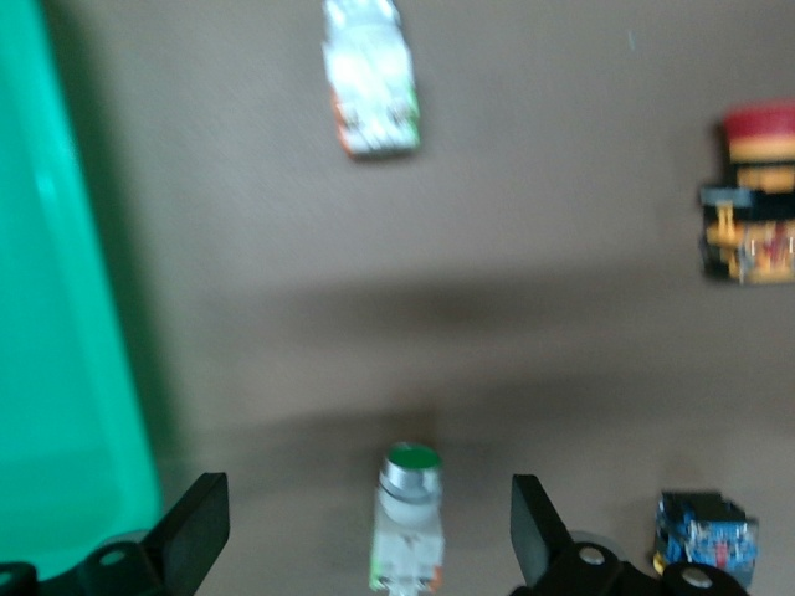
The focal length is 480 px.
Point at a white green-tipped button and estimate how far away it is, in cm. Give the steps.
Location: (408, 517)
Opposite edges: (374, 519), (441, 519)
Apparent size = 441 − 374 = 67 px
Physical size ≈ 3.1 cm
Distance = focal length × physical size ÷ apparent size = 480 × 3.1 ÷ 67 = 22.2 cm
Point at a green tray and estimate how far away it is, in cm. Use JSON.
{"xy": [50, 312], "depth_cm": 22.0}
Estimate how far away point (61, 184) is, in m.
0.181
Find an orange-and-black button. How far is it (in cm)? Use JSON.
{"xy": [752, 198], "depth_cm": 20.5}
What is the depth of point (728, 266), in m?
0.222
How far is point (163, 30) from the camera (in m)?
0.201
